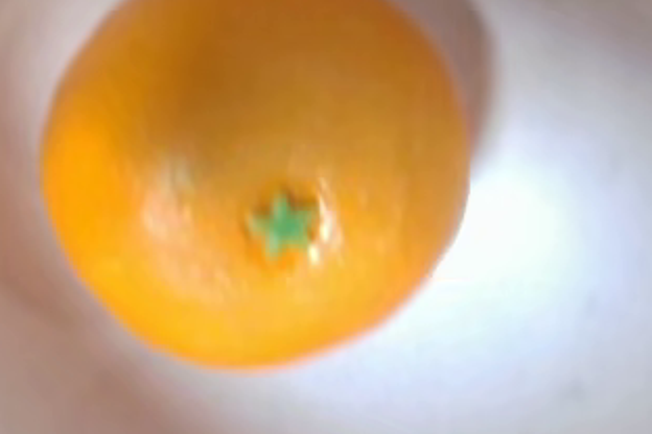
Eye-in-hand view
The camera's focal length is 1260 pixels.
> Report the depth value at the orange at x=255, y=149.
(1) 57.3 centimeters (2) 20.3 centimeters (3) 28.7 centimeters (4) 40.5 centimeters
(2) 20.3 centimeters
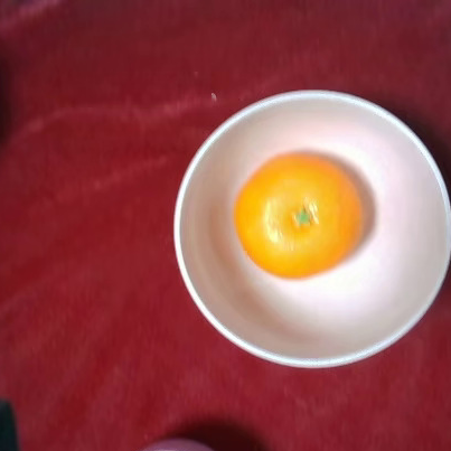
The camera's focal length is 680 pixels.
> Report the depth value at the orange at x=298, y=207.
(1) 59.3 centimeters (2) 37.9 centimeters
(2) 37.9 centimeters
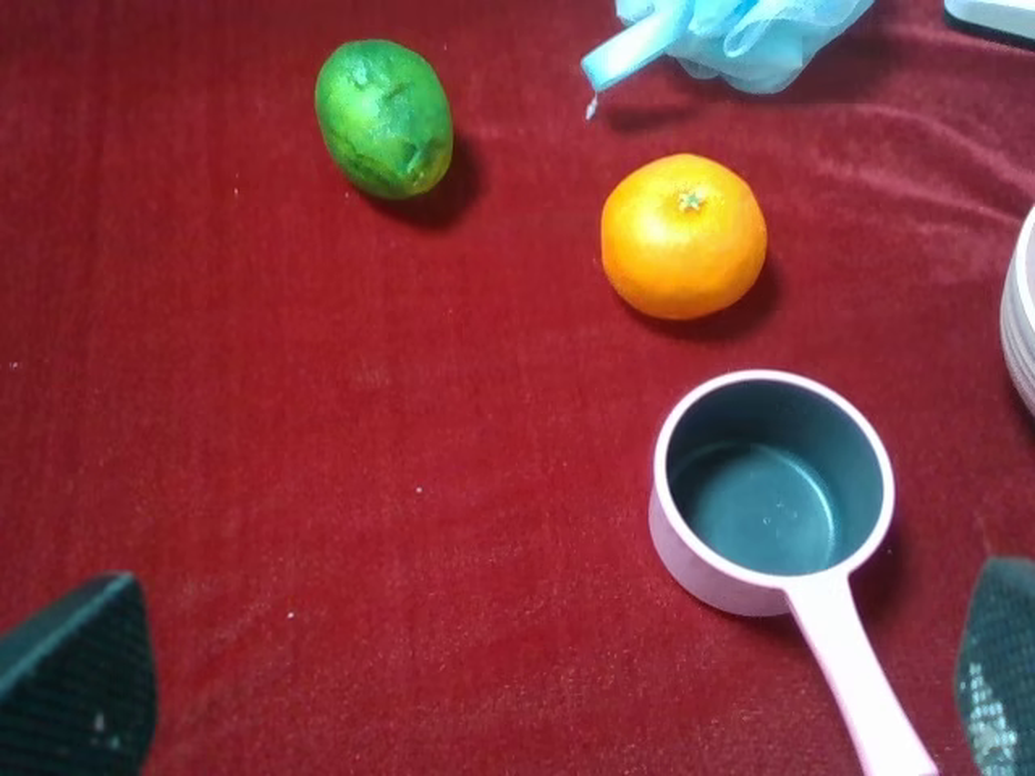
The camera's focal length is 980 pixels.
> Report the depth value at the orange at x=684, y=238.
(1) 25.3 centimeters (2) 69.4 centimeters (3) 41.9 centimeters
(3) 41.9 centimeters
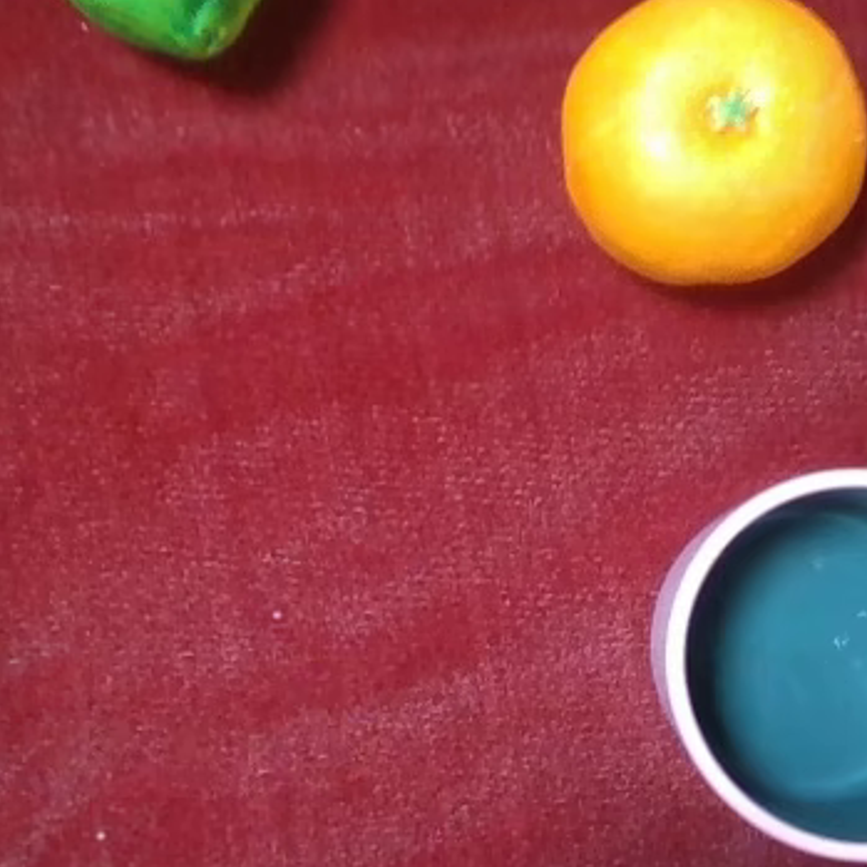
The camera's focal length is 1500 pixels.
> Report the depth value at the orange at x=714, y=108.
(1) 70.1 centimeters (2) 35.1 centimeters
(2) 35.1 centimeters
